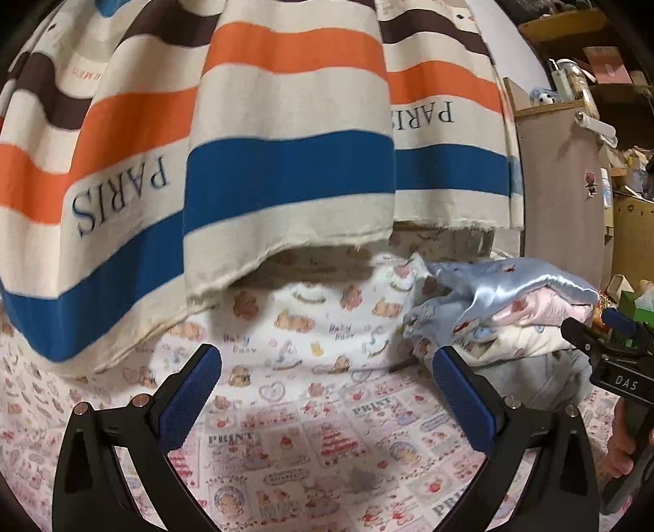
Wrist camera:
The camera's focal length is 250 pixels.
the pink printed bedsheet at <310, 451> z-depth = 21 cm.
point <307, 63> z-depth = 20 cm.
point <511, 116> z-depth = 30 cm.
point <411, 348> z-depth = 36 cm.
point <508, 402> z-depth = 6 cm.
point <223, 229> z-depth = 18 cm.
